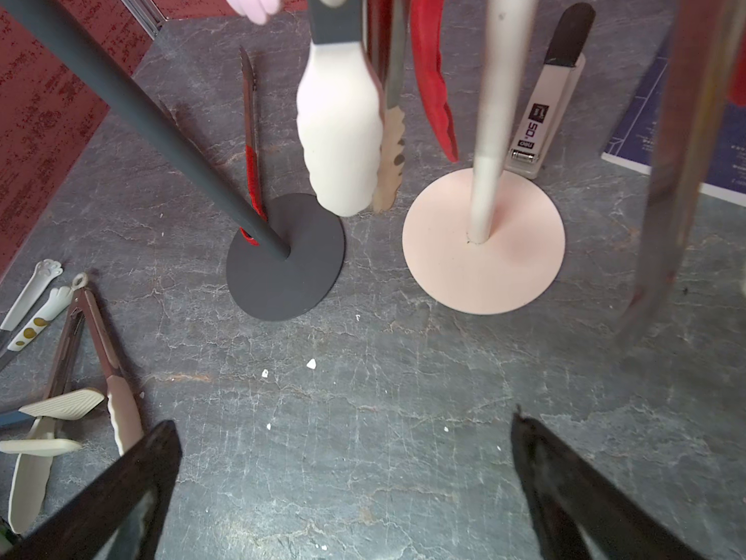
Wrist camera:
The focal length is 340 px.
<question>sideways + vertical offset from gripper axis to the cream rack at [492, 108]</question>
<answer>0.074 m right; 0.069 m up</answer>
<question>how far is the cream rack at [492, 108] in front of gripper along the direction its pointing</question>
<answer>around 0.123 m</answer>
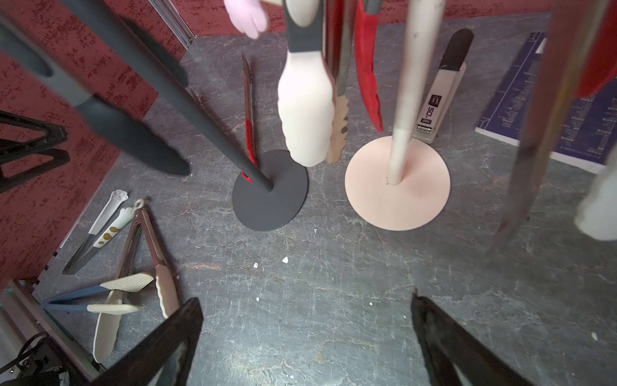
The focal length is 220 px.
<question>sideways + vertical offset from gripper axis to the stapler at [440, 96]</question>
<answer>0.186 m right; 0.060 m up</answer>
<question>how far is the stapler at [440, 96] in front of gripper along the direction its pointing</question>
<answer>around 0.260 m</answer>
